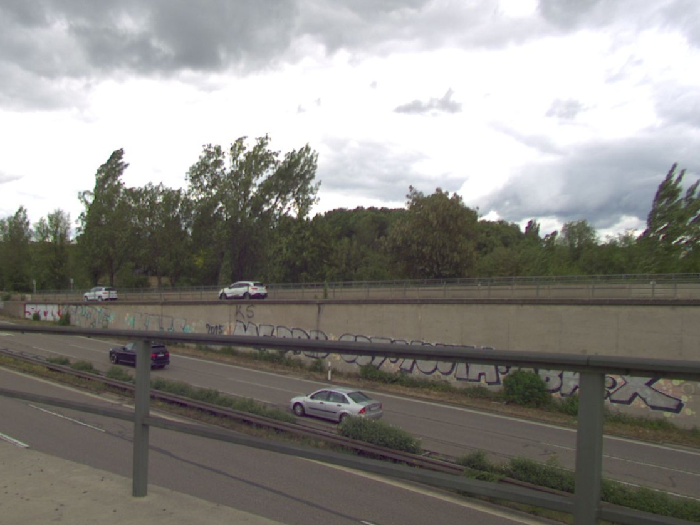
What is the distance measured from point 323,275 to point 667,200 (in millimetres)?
24770

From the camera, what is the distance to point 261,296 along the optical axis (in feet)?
157

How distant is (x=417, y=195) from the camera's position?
159 ft

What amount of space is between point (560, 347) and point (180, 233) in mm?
46528

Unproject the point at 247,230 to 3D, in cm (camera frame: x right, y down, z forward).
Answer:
(-995, -298, 5994)

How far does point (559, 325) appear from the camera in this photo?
109 feet

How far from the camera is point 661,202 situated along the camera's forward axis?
133ft

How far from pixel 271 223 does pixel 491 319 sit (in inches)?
1277

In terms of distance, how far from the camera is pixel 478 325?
116ft

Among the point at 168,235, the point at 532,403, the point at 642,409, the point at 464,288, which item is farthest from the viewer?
the point at 168,235

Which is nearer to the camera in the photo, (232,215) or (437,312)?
(437,312)

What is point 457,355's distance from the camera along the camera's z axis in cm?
3603

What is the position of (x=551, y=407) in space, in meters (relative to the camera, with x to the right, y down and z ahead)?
(9.71, 6.97, 32.76)

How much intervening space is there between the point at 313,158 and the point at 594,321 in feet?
128

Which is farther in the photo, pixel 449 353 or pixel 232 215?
pixel 232 215

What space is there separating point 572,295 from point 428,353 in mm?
9334

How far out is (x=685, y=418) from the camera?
1197 inches

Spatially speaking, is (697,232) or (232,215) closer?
(697,232)

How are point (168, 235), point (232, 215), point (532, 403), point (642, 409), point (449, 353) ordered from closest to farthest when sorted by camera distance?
point (642, 409), point (532, 403), point (449, 353), point (232, 215), point (168, 235)

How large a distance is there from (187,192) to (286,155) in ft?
41.9

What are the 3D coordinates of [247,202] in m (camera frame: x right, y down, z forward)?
(-10.33, -5.96, 62.47)

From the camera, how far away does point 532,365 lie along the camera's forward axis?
1334 inches

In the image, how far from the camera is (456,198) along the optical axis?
1946 inches
